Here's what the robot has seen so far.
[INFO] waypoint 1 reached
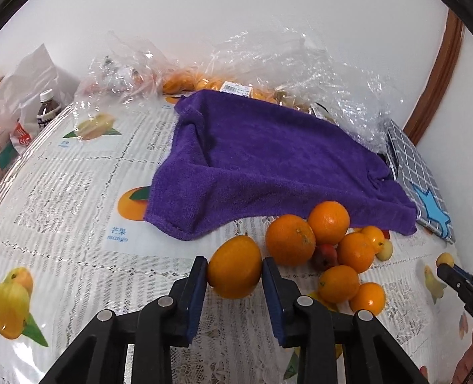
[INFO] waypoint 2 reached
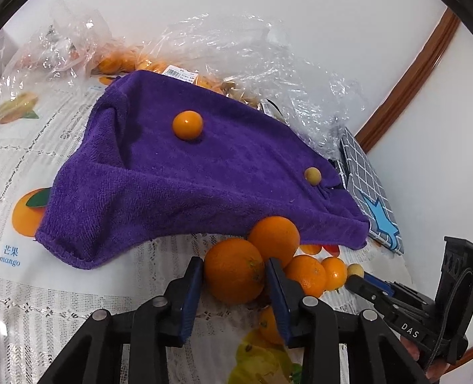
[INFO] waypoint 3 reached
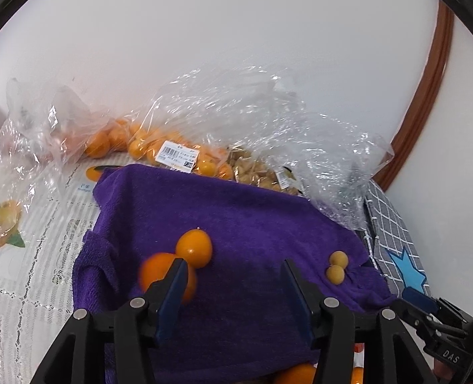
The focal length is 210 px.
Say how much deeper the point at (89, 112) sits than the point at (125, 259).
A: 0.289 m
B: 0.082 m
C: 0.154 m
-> B
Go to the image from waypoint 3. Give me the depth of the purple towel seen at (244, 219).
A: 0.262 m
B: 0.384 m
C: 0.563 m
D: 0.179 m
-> A
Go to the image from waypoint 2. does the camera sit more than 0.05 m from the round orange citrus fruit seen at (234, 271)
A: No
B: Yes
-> B
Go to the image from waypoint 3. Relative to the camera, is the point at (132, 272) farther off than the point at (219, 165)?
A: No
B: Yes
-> A
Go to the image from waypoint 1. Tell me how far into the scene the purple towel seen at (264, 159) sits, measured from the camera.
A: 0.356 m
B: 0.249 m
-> B
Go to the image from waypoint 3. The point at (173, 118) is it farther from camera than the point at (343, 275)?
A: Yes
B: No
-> A
